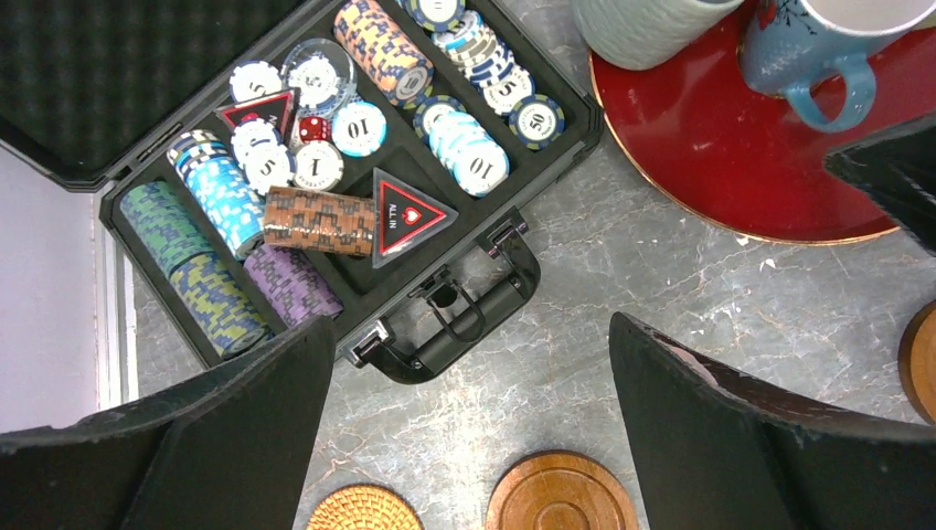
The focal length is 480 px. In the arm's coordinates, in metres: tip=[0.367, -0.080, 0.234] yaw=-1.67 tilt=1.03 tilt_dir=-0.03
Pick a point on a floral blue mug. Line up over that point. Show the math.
Floral blue mug: at (814, 39)
Going straight down, the gripper lands at: (508, 331)
Error right in the image ≈ 0.187 m
Error up in the image ≈ 0.164 m
Image right, in the arm's axes = (cos(yaw), sin(yaw)) = (cos(-1.67), sin(-1.67)) = (-0.099, -0.995)
Image up, in the arm's axes = (-sin(yaw), cos(yaw)) = (0.995, -0.099)
Move = error right · image right + error up · image up = 0.187 · (-0.099, -0.995) + 0.164 · (0.995, -0.099) = (0.145, -0.202) m
Goal = tip + move = (0.367, -0.080) + (0.145, -0.202) = (0.512, -0.282) m
Length of the move = √(0.145² + (-0.202)²) = 0.249 m
Lined up before moving (within 0.02 m)? 0.249 ≥ 0.02, so no
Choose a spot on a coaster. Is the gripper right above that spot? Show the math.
Coaster: at (556, 491)
Going straight down, the gripper lands at: (508, 331)
Error right in the image ≈ 0.034 m
Error up in the image ≈ -0.116 m
Image right, in the arm's axes = (cos(yaw), sin(yaw)) = (cos(-1.67), sin(-1.67)) = (-0.099, -0.995)
Image up, in the arm's axes = (-sin(yaw), cos(yaw)) = (0.995, -0.099)
Move = error right · image right + error up · image up = 0.034 · (-0.099, -0.995) + (-0.116) · (0.995, -0.099) = (-0.119, -0.022) m
Goal = tip + move = (0.367, -0.080) + (-0.119, -0.022) = (0.248, -0.102) m
Length of the move = √((-0.119)² + (-0.022)²) = 0.121 m
Lined up (within 0.02 m)? 0.121 ≥ 0.02, so no
